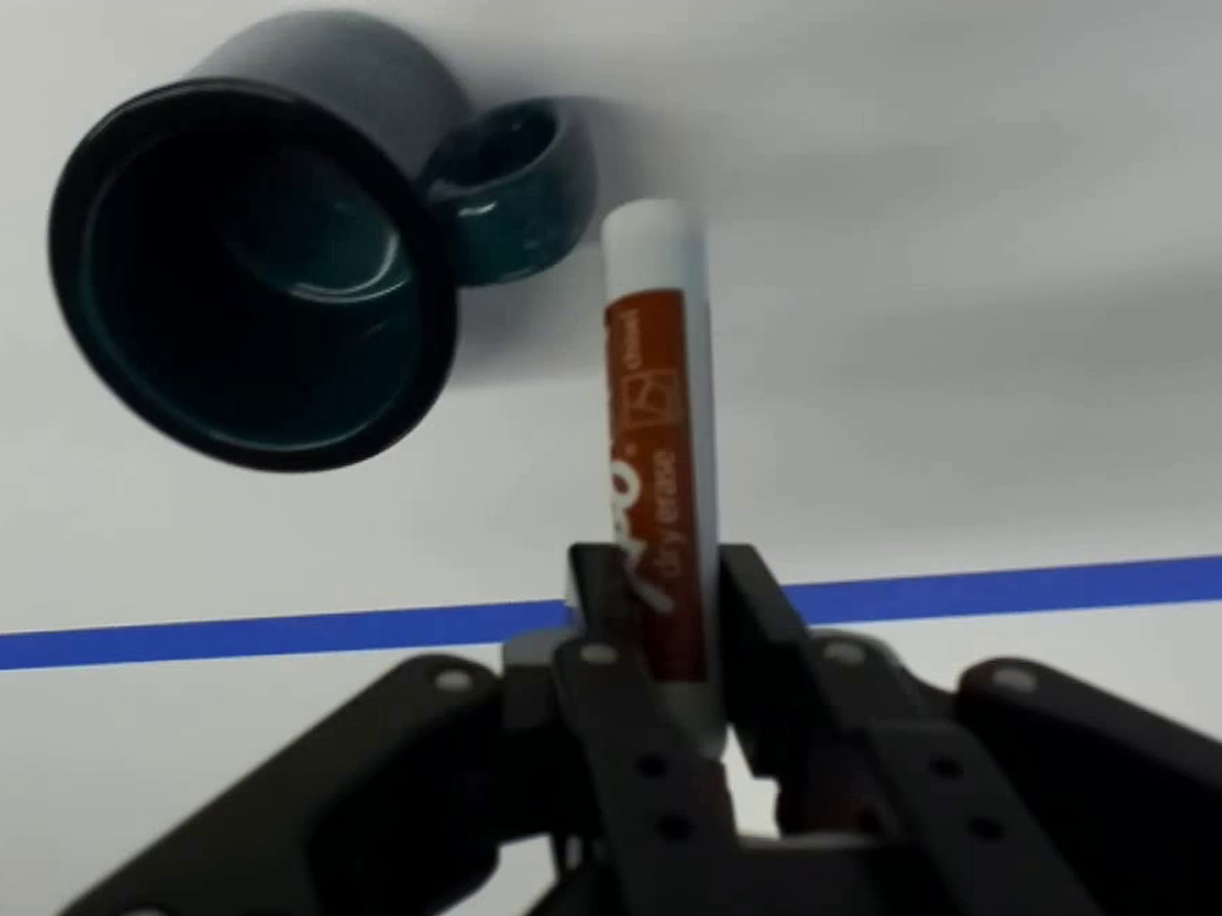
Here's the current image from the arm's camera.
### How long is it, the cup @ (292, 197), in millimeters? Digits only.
132

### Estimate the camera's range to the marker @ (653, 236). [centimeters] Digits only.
15.9

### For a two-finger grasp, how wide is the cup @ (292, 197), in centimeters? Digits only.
8.9

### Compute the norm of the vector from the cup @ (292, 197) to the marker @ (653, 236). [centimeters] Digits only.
18.4

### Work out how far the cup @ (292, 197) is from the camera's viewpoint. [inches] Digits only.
12.4

